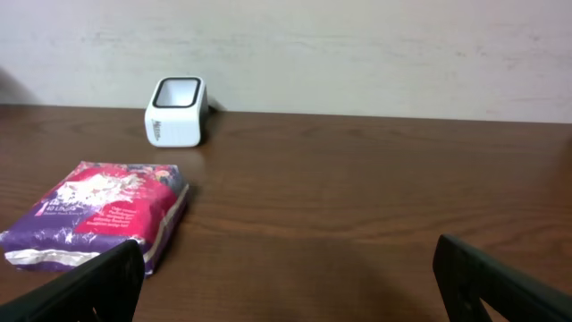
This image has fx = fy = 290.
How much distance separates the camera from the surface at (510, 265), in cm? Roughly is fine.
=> I'd estimate 28 cm.
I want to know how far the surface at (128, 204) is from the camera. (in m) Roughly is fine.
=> About 0.27 m from the camera.
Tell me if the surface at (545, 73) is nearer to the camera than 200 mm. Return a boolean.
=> False
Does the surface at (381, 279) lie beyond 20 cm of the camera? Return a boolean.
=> True
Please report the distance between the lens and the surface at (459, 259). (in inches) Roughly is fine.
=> Its depth is about 3 in.
